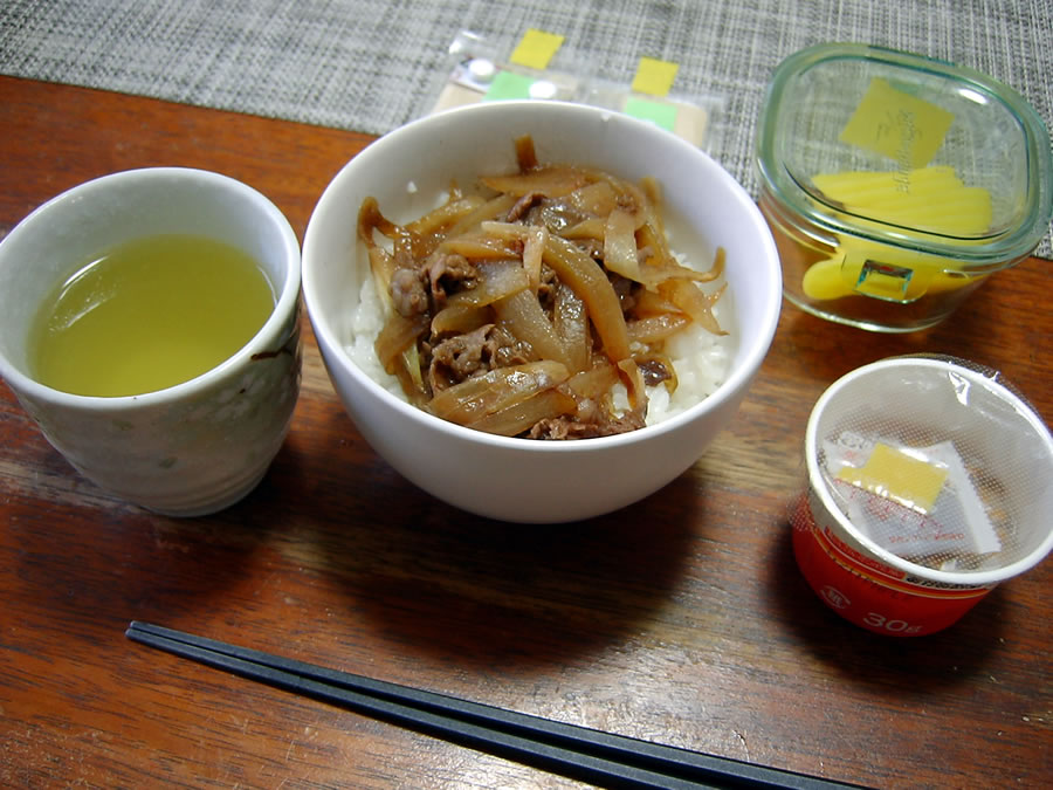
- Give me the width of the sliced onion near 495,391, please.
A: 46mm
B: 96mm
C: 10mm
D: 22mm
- C
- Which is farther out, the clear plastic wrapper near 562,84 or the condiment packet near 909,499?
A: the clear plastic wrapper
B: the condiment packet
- A
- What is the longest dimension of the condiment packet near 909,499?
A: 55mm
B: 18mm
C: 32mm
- A
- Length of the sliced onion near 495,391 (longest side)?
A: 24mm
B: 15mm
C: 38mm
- C
